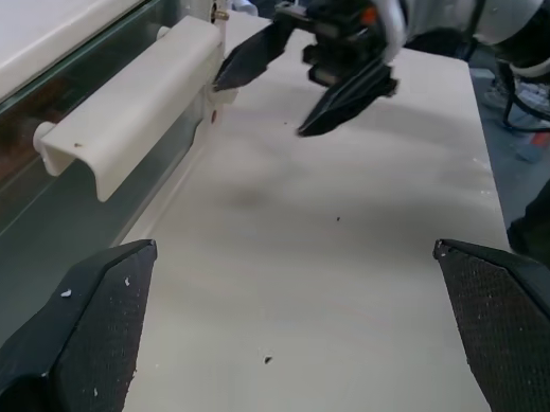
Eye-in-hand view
<question>Now find how far the surface at (463, 249) is from the bar handle at pixel (136, 106).
A) 0.022 m
B) 0.041 m
C) 0.078 m
D) 0.147 m</question>
<answer>D</answer>
<question>Estimate the camera's range to the surface at (463, 249).
A) 0.161 m
B) 0.093 m</question>
<answer>B</answer>
<question>What's the camera's distance to the bar handle at pixel (136, 106)?
A) 0.353 m
B) 0.183 m</question>
<answer>B</answer>
<question>Could you estimate how far the surface at (475, 122) is from the camera?
A) 0.503 m
B) 0.908 m</question>
<answer>A</answer>
<question>I'm wondering how far the surface at (475, 122) is from the surface at (512, 338).
A) 0.317 m
B) 0.487 m</question>
<answer>B</answer>
<question>Let me know whether the surface at (40, 88) is farther from the camera than 0.074 m.
A) Yes
B) No</question>
<answer>A</answer>
